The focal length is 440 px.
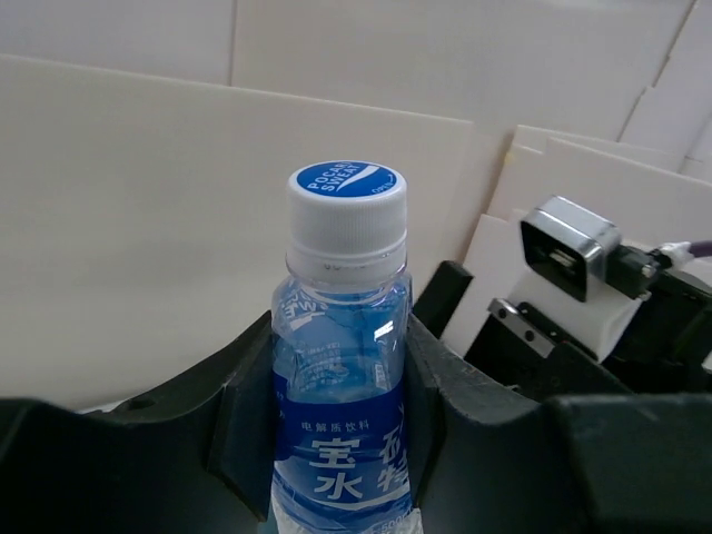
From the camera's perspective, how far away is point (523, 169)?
1.021 meters

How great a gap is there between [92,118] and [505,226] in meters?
0.851

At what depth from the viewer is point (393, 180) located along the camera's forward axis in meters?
0.116

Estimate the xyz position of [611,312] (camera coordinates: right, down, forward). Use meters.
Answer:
(0.122, 0.019, 0.209)

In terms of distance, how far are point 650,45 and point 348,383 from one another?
149.7 centimetres

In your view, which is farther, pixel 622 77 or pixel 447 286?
pixel 622 77

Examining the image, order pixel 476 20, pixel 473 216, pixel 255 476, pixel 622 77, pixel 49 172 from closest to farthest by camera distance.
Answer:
pixel 255 476, pixel 49 172, pixel 476 20, pixel 473 216, pixel 622 77

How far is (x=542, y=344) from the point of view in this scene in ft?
0.740

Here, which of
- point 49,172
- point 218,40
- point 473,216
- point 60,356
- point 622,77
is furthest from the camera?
point 622,77

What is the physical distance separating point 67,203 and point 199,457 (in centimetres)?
62.0

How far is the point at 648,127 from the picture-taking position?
1.292m

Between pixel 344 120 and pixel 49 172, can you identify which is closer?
pixel 49 172

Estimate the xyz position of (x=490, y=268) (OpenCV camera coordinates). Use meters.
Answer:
(0.322, -0.011, 1.072)

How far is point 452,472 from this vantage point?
0.071 meters

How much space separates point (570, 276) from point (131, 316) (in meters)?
0.672

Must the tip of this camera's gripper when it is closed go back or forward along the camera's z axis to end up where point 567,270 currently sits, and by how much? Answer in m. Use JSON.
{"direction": "forward", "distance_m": 0.063}

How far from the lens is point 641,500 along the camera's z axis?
0.029 m

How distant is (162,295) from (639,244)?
0.892m

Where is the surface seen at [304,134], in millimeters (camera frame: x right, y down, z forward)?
(-90, -229, 716)

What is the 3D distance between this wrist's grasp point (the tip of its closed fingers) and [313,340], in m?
0.034

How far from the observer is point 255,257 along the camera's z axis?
2.541ft

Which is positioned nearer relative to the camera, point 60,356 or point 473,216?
point 60,356

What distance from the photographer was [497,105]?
952mm

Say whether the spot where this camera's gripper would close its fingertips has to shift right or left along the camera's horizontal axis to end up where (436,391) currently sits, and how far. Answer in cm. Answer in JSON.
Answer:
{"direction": "right", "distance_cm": 2.1}

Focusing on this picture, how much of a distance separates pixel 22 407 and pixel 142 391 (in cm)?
83.3

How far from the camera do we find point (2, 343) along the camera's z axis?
1.964ft

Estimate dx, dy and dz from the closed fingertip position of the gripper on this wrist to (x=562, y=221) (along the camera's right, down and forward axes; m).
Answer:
(0.103, -0.041, 0.057)
